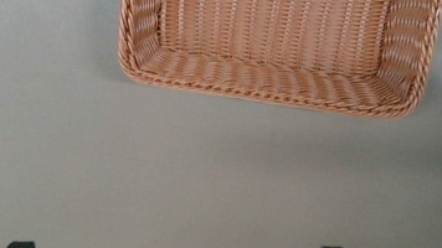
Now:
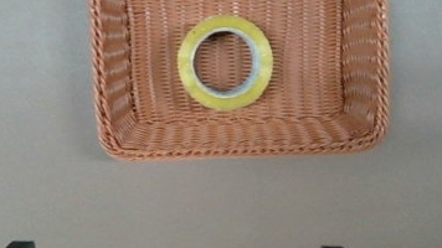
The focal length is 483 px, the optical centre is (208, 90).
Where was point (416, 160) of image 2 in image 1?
[439, 140]
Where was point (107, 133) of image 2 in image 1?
[127, 50]
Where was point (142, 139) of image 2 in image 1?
[161, 64]
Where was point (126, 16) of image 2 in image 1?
out of view
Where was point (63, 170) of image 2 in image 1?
[74, 83]
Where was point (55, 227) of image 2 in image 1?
[56, 139]
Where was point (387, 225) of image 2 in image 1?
[395, 199]
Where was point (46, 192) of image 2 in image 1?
[53, 102]
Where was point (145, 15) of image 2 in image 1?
out of view
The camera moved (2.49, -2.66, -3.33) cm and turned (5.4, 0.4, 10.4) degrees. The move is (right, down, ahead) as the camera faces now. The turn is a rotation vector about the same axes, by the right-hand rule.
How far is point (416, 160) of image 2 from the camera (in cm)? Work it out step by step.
Match in image 1: (439, 140)
Lens distortion: small
Without the rotation = (439, 140) rotated by (-5.4, -0.4, -10.4) degrees = (447, 143)
Parallax in x = 447 - 416 = 31 px
Pixels from centre = 447 - 208 = 239 px
Depth = (focal length · move right - pixels from centre · move ahead) / parallax = (483 · 2.49 - 239 · (-3.33)) / 31 = (1202.67 - (-795.87)) / 31 = 1998.54 / 31 = 64.5 cm
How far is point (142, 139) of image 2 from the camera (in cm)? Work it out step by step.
Match in image 1: (161, 64)
Lens distortion: small
Without the rotation = (161, 64) rotated by (-5.4, -0.4, -10.4) degrees = (158, 119)
Parallax in y = 119 - 139 = -20 px
Pixels from centre = 119 - 90 = 29 px
Depth = (focal length · move down - pixels from centre · move ahead) / parallax = (483 · (-2.66) - 29 · (-3.33)) / (-20) = (-1284.78 - (-96.57)) / (-20) = -1188.21 / (-20) = 59.4 cm
